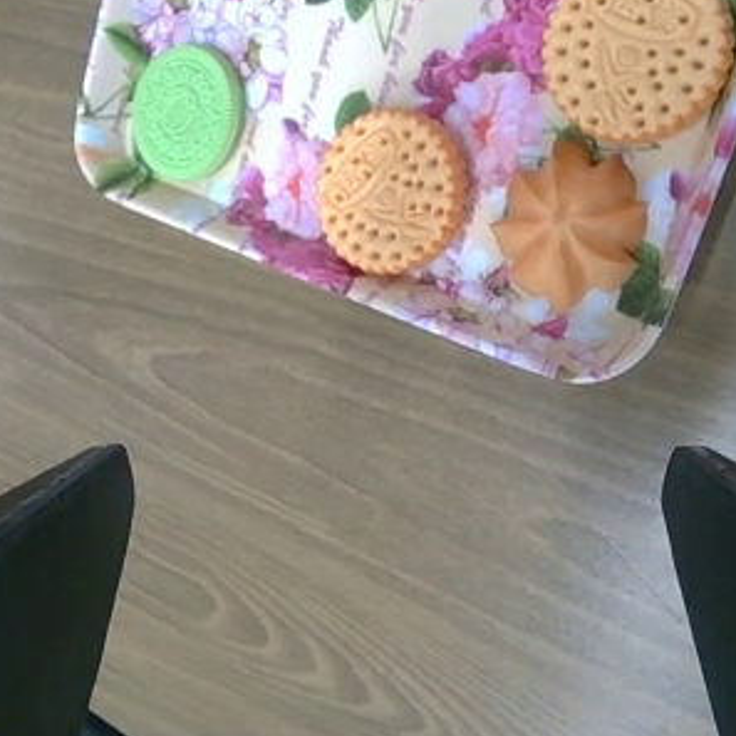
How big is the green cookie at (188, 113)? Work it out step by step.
Actual size: about 4.3 cm
Edges: (188, 45), (188, 179)
Size in pixels = 179 - 45 = 134 px
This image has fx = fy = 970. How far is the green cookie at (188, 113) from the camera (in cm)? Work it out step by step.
Depth = focal length * actual size / size in pixels = 970 * 4.3 / 134 = 31.1 cm
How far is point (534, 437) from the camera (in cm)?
27.7
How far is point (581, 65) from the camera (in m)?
0.247
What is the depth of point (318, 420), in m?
0.312
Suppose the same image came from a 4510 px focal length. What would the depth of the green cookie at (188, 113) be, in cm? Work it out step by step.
Depth = focal length * actual size / size in pixels = 4510 * 4.3 / 134 = 144.7 cm
